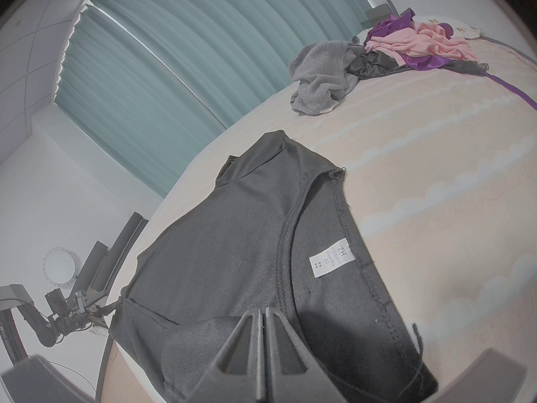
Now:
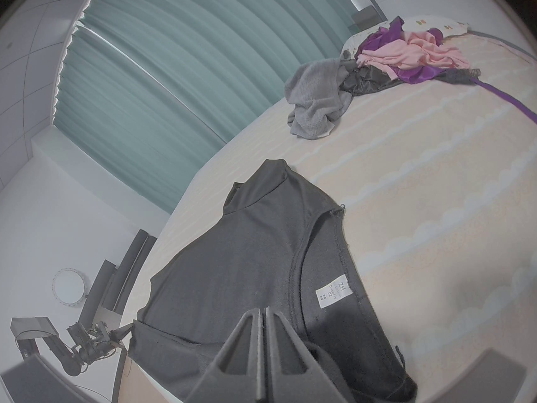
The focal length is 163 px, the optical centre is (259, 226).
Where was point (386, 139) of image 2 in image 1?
[391, 112]
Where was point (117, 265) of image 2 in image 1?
[109, 247]
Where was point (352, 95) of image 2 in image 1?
[358, 78]
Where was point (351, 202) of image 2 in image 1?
[354, 165]
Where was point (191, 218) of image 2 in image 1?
[184, 196]
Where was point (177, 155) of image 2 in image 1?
[176, 139]
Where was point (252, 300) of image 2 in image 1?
[235, 270]
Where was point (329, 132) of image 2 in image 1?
[332, 108]
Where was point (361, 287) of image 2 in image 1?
[365, 252]
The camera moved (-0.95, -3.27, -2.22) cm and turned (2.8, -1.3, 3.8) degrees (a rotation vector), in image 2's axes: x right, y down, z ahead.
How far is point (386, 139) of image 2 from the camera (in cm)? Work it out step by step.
Same point in image 1: (391, 112)
Lens distortion: too large to triangulate
Estimated depth: about 17.6 cm
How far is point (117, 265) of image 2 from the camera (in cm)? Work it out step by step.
Same point in image 1: (109, 247)
Lens distortion: too large to triangulate
Estimated depth: about 171.6 cm
